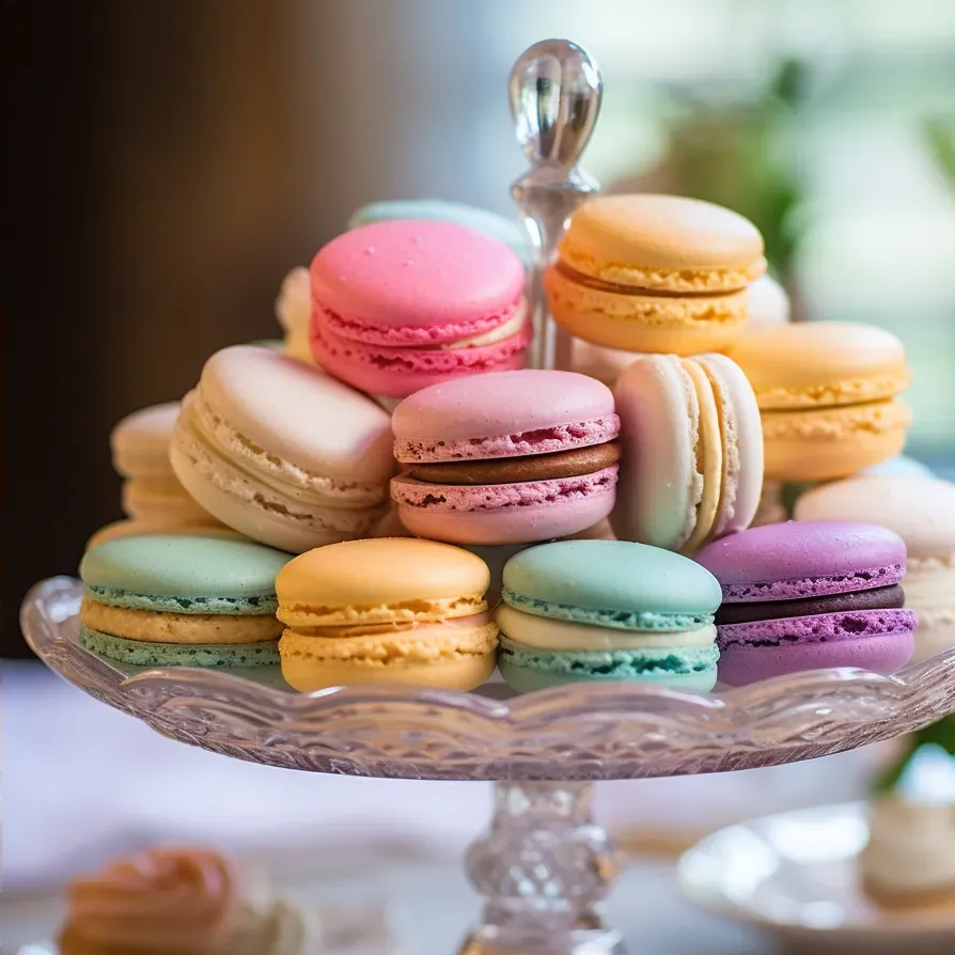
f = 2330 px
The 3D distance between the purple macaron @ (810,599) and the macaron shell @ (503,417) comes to 0.074 meters.
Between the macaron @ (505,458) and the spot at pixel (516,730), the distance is 0.063 meters.
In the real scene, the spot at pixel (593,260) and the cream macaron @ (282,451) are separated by 0.083 meters, point to point.
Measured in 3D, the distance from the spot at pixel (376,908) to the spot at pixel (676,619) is 0.204 meters.
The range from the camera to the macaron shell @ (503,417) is 0.470 meters.
